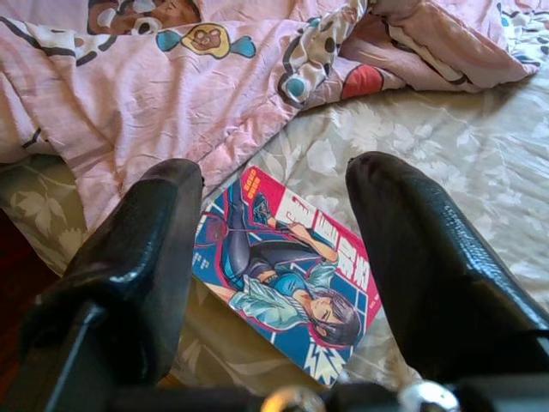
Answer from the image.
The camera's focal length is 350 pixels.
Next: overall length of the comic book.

Approx. 0.200 m.

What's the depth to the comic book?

Approx. 0.346 m.

